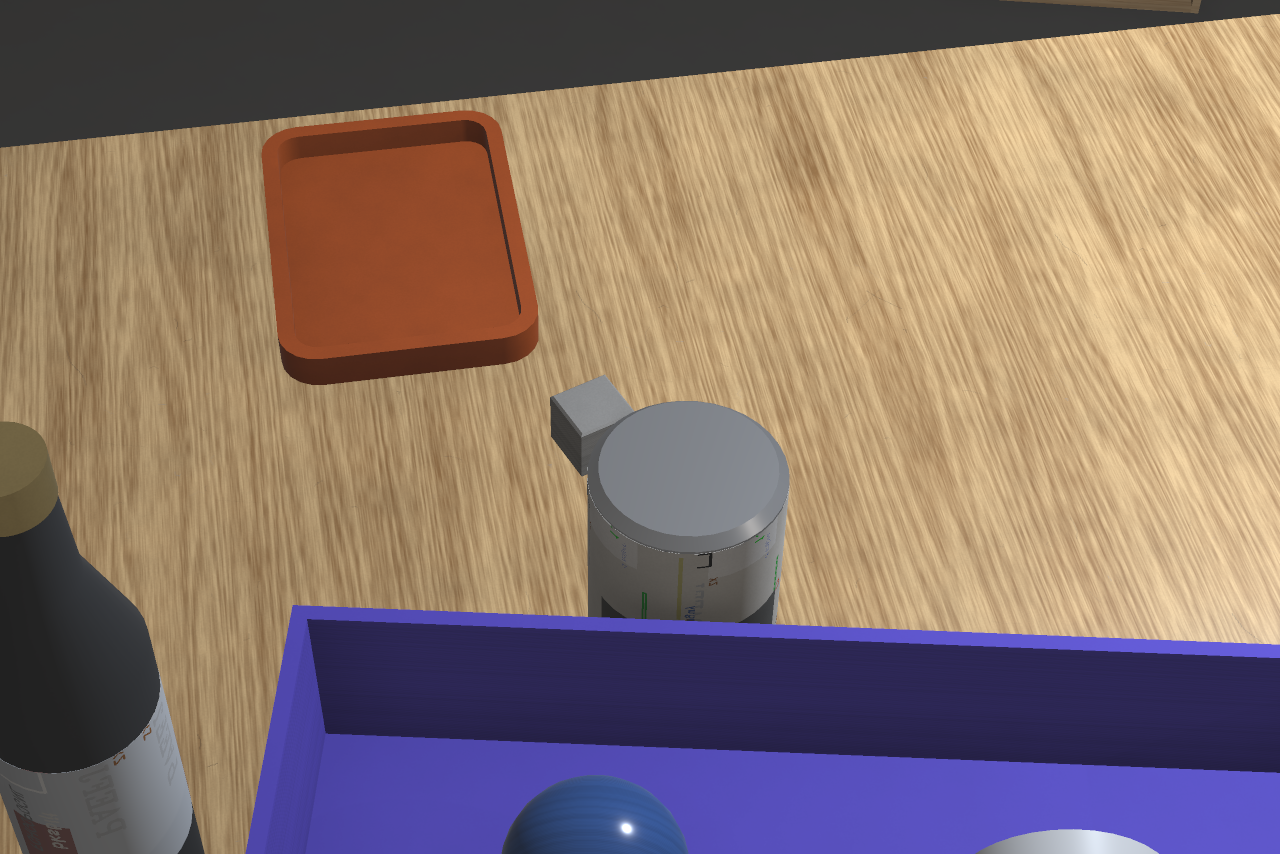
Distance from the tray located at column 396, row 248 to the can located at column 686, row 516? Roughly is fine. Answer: 307 mm
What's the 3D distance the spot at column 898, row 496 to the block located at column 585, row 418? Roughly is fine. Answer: 138 mm
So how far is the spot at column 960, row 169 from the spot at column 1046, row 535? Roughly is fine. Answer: 237 mm
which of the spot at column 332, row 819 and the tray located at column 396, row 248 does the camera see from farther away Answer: the tray located at column 396, row 248
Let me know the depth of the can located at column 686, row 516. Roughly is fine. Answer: 766 mm
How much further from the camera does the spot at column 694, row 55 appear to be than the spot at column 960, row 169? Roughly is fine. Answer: 1347 mm
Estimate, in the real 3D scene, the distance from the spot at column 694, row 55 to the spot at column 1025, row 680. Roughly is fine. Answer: 1708 mm
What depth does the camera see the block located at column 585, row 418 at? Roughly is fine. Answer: 912 mm
